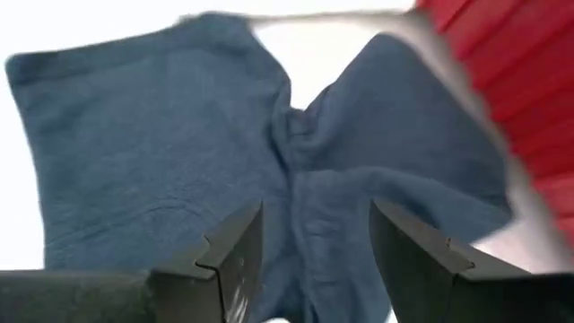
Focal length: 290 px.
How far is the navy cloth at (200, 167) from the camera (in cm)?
22.0
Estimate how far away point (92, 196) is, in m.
0.20
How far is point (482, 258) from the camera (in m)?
0.06
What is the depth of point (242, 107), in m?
0.23
